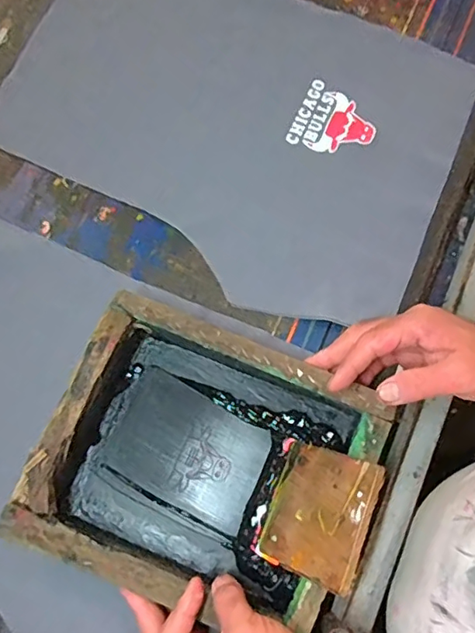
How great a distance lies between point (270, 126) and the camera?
59.0cm

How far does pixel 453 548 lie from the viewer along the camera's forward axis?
0.349 m

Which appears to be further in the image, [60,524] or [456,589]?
[60,524]

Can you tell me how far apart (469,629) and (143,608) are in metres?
0.247

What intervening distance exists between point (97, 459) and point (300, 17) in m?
0.516

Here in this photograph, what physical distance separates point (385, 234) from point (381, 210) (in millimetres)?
26

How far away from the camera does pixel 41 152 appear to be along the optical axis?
1.959 feet

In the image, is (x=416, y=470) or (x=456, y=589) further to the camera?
(x=416, y=470)

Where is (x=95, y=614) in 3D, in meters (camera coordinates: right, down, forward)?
(-0.126, 0.265, 0.459)

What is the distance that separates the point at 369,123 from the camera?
0.573m

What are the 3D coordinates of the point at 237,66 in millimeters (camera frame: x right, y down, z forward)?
(4, -269, 617)

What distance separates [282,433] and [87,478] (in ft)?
0.587

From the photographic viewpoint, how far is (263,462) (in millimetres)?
476

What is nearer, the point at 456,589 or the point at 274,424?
the point at 456,589

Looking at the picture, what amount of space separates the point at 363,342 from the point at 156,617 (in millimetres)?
272

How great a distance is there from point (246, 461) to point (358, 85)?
1.351 feet

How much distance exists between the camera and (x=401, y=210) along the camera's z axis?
21.31 inches

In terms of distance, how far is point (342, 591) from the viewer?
0.369 meters

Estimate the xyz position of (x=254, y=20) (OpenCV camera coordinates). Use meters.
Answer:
(0.023, -0.323, 0.629)

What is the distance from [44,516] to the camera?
1.419 feet

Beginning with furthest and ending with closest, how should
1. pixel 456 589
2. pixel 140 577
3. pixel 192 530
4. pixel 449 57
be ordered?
pixel 449 57 > pixel 192 530 > pixel 140 577 > pixel 456 589

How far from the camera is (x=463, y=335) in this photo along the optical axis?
0.385 m

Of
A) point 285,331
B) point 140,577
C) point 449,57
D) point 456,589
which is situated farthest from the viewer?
point 449,57
